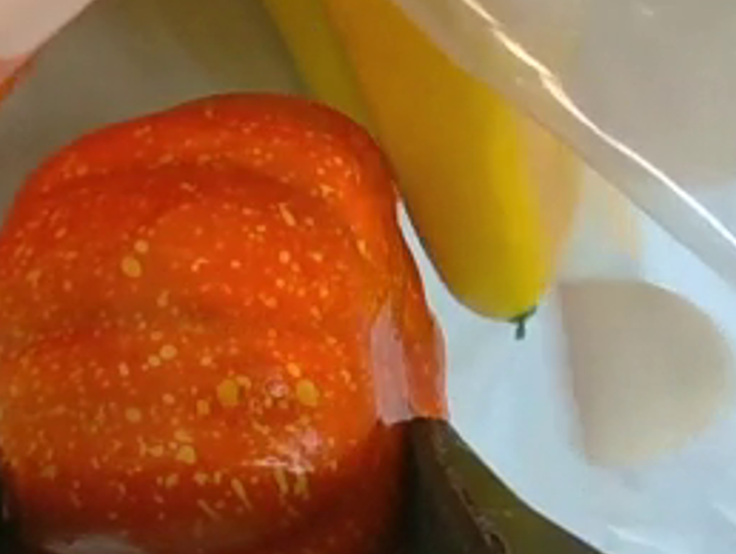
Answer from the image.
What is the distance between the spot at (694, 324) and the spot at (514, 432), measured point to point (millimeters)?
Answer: 63
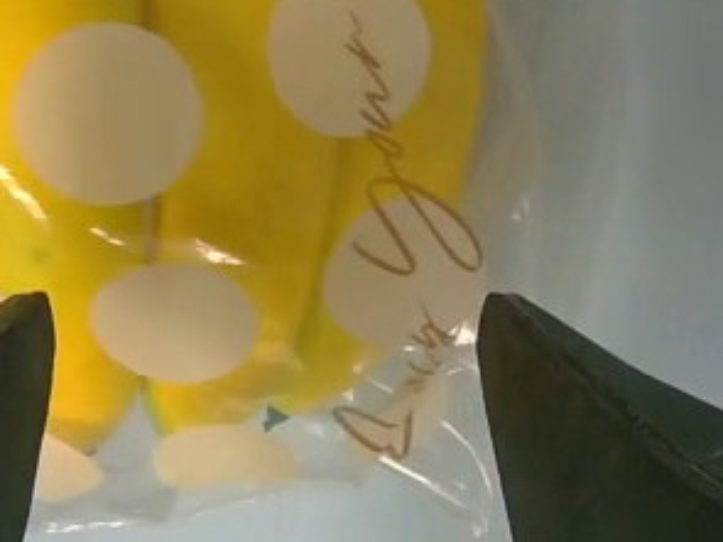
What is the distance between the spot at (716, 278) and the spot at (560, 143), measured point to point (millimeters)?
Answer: 47
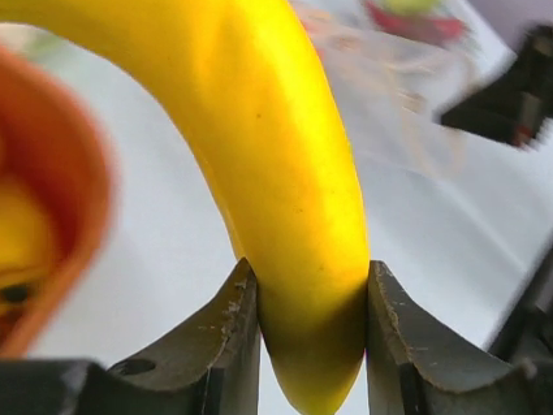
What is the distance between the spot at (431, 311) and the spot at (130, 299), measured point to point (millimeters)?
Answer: 291
